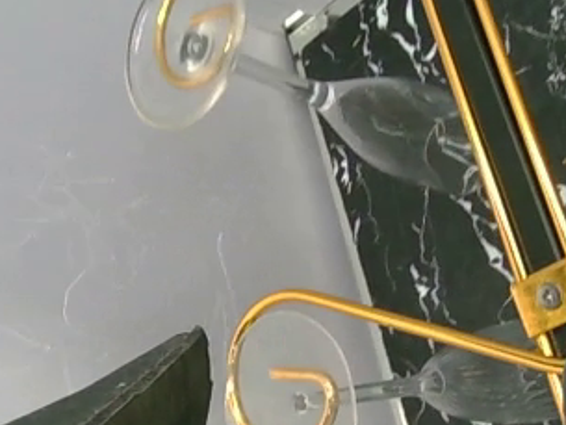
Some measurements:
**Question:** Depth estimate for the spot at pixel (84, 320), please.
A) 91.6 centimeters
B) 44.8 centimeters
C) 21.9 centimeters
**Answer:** B

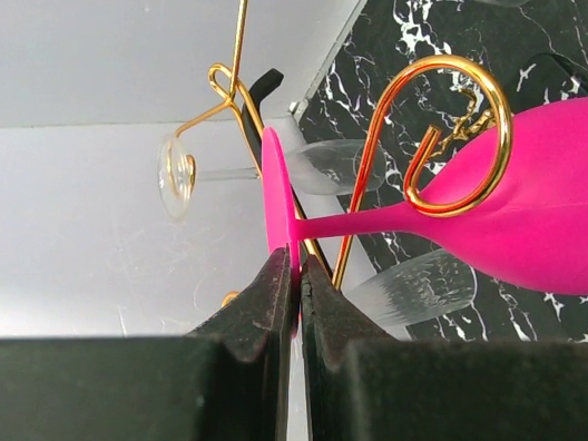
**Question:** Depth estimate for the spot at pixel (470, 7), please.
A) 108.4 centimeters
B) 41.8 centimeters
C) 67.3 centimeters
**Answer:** B

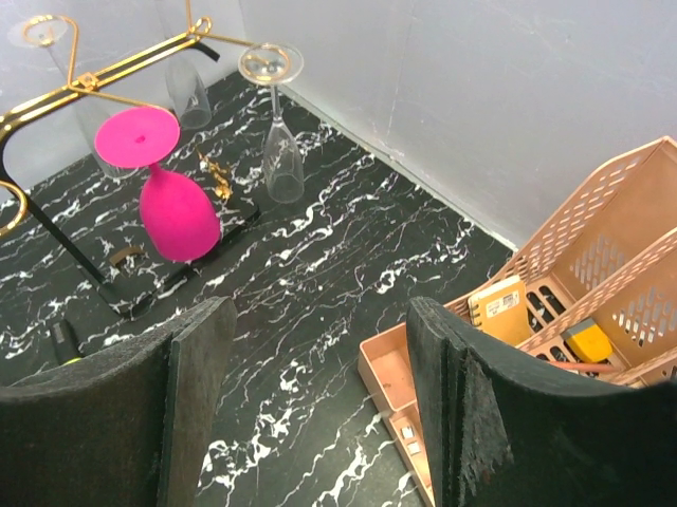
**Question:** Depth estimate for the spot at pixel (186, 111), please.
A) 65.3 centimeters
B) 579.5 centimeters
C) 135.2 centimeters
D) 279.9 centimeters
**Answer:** A

